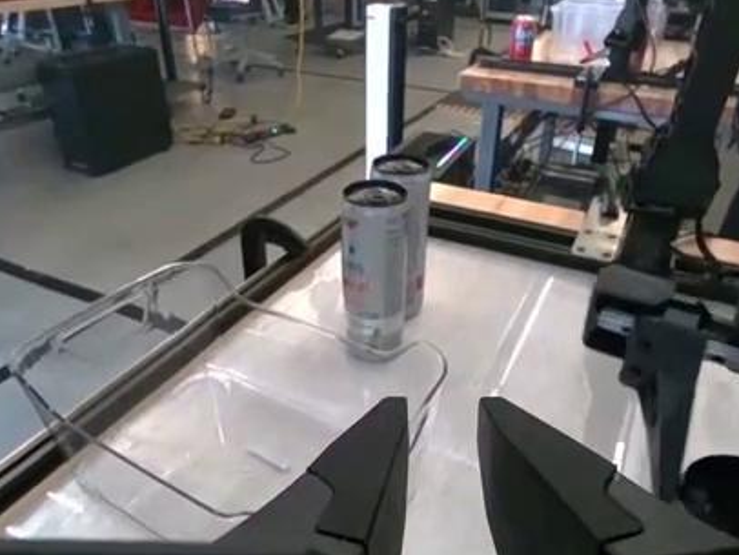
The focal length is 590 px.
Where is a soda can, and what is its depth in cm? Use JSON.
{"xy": [375, 215], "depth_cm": 46.6}
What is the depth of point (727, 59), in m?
0.544
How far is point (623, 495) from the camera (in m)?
0.068
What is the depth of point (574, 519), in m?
0.064
